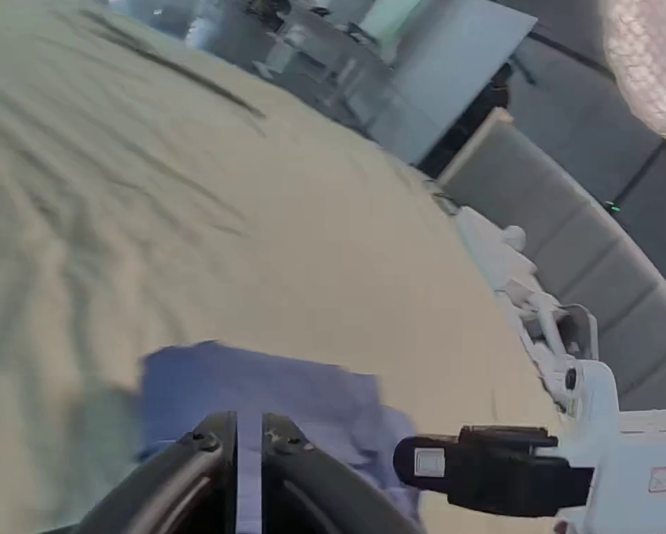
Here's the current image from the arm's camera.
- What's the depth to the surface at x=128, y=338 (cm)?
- Around 23.7 cm.
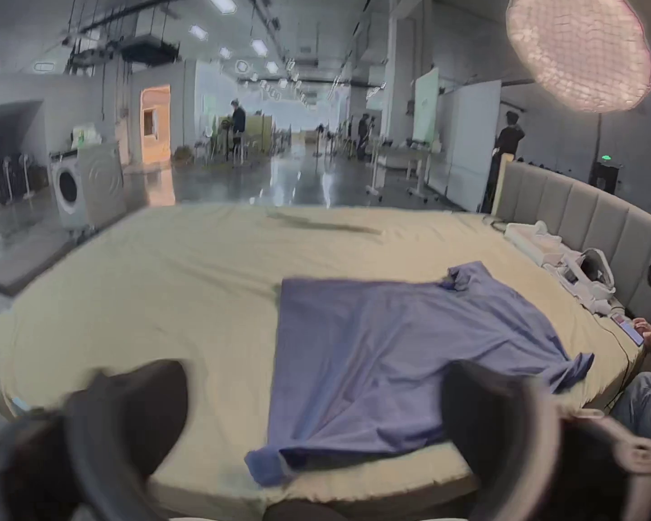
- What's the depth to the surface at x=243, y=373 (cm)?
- Around 36.5 cm.
